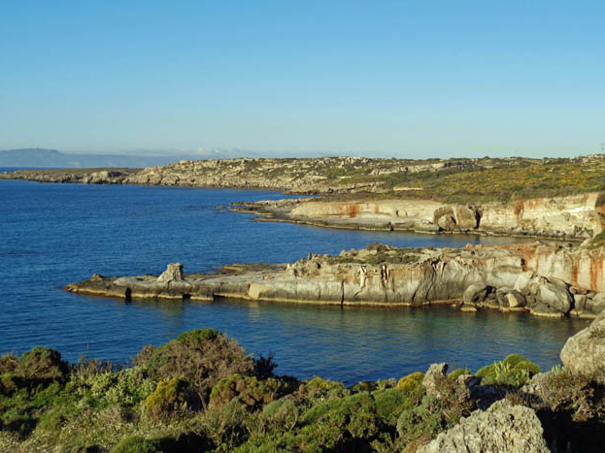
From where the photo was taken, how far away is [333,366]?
33067mm

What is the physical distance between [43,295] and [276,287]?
18.6 meters

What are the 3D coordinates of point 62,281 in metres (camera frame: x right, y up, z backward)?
(-21.21, -4.90, -53.78)

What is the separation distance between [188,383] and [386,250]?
37148 millimetres

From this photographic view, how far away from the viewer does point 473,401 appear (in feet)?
42.0

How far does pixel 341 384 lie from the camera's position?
19971 millimetres

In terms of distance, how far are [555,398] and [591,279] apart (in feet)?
124

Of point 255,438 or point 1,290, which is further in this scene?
point 1,290

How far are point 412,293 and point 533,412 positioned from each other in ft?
125

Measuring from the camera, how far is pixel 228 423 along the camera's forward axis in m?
13.3

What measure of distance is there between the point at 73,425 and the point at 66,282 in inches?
1621

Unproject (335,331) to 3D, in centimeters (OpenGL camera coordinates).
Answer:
(220, -699, -4041)

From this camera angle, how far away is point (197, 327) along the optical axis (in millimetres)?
40632

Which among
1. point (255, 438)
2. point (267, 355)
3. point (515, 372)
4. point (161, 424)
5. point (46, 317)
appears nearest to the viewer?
point (255, 438)

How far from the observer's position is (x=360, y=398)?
1470 cm

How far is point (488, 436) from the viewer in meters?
9.08

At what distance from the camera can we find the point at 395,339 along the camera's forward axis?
38487mm

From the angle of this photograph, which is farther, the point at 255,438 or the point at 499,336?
the point at 499,336

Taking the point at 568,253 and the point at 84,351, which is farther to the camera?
the point at 568,253

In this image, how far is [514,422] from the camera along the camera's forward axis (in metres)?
9.20

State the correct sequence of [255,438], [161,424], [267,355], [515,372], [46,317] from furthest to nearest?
[46,317] → [267,355] → [515,372] → [161,424] → [255,438]

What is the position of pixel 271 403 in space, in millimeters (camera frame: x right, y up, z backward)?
(-811, -4619, -15869)

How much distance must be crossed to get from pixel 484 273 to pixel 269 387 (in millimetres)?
33933
